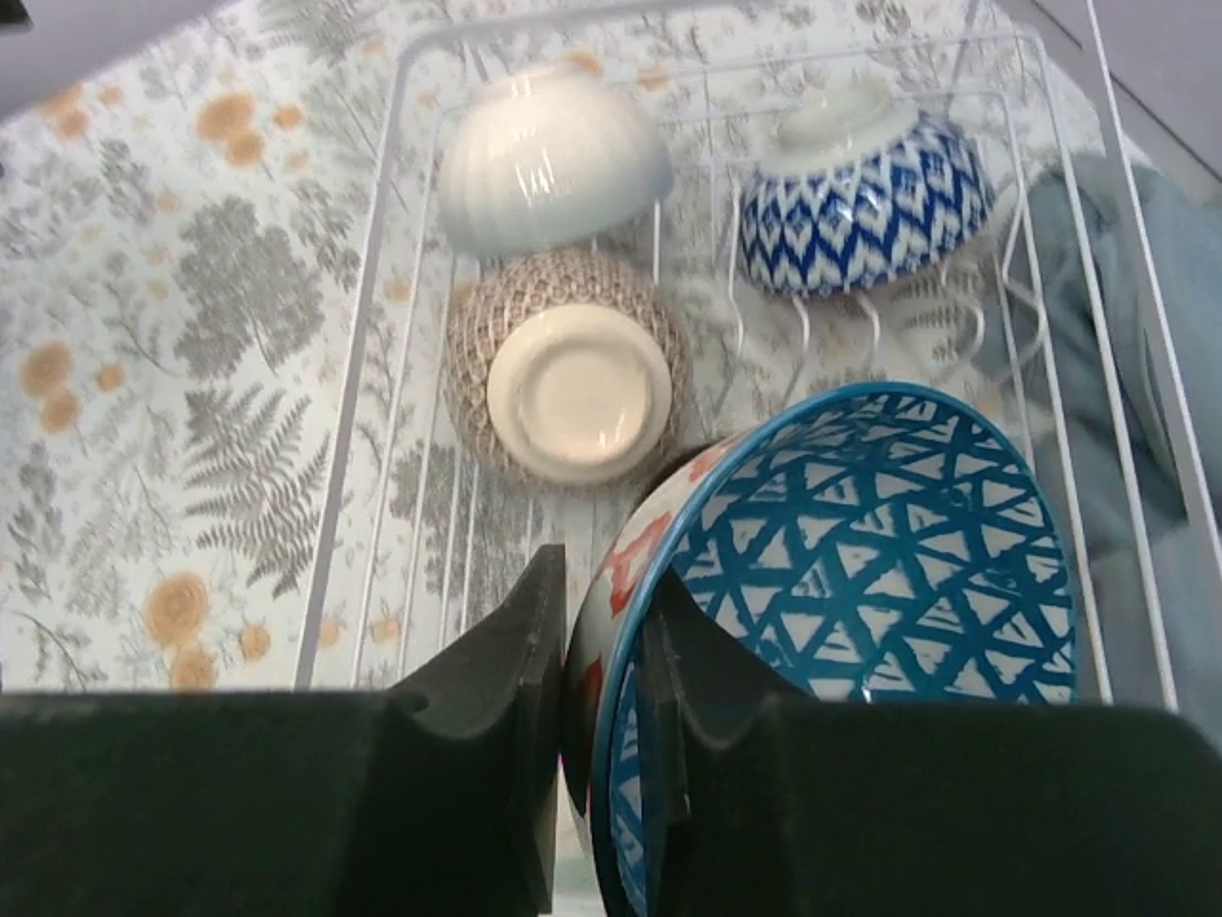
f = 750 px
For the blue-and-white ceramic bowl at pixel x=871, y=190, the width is 0.10 m.
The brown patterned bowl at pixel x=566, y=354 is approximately 0.10 m in width.
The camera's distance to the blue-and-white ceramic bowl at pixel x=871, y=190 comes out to 0.30 m.
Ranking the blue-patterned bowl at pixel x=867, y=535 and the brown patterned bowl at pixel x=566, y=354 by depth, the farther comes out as the brown patterned bowl.
